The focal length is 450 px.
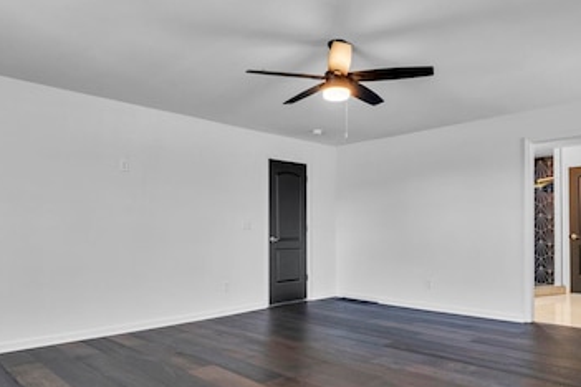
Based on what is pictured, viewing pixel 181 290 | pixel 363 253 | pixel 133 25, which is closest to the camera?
pixel 133 25

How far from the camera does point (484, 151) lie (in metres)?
5.55

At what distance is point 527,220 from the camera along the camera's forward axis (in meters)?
5.14

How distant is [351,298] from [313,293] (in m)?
0.59

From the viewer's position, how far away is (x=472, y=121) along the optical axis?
5627 mm

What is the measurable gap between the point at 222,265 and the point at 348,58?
3.29 m

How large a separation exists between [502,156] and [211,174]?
348cm

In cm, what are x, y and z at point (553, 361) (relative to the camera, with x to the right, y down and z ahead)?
(213, 137, 360)

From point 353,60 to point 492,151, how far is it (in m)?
2.75

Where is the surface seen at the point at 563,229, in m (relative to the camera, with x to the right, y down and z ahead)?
(4.78, 0.65, 7.99)

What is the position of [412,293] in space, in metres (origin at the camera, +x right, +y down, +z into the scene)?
(1.67, 1.39, 6.12)

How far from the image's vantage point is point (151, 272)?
490cm

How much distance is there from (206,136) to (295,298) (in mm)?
2694

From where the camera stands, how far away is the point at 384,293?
644 centimetres

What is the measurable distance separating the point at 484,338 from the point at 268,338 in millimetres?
2106

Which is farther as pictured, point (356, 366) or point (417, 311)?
point (417, 311)

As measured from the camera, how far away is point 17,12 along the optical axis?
2.89 meters

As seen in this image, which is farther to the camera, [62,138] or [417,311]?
[417,311]

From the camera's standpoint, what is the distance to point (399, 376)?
3.23 metres

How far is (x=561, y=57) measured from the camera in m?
3.64

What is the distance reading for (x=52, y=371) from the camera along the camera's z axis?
3.30 meters

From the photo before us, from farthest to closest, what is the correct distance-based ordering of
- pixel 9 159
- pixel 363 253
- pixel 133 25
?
pixel 363 253, pixel 9 159, pixel 133 25
